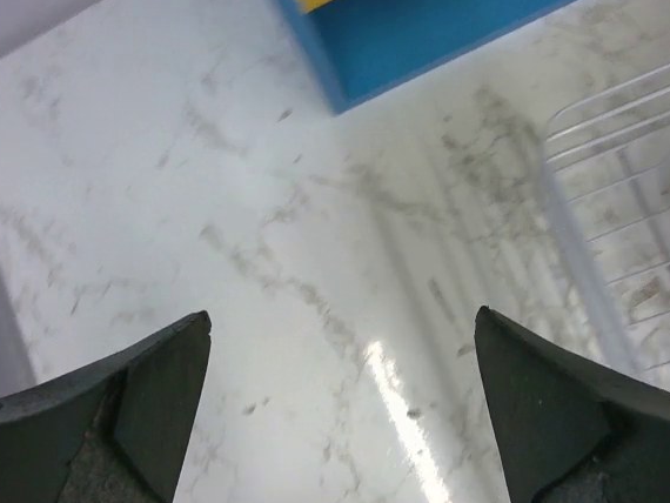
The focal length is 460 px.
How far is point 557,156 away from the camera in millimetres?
326

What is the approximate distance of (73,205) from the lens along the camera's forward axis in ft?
1.314

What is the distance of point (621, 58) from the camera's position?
1.054 feet

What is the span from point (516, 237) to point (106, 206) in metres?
0.332

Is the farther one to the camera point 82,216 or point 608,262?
point 82,216

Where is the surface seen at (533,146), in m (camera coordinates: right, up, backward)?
(0.143, 0.076, -0.330)

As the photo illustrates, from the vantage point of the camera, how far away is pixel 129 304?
384mm

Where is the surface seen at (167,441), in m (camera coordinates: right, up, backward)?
(-0.041, -0.047, -0.113)

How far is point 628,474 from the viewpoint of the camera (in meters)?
0.066

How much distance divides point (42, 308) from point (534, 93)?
436mm

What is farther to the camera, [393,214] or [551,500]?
[393,214]

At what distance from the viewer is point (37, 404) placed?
76mm

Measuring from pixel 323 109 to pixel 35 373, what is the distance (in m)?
0.332

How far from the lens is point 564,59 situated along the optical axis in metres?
0.329

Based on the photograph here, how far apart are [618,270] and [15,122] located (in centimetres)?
51.0

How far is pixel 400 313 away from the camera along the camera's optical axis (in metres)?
0.341

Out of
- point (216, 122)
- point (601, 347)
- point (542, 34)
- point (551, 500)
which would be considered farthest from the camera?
point (216, 122)

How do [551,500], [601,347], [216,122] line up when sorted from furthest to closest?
[216,122], [601,347], [551,500]

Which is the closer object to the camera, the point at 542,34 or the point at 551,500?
the point at 551,500

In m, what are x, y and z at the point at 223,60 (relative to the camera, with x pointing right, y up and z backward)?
(-0.091, 0.156, -0.381)

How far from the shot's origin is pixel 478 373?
0.327 m

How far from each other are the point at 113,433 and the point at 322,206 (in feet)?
0.919

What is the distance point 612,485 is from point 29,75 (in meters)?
0.508
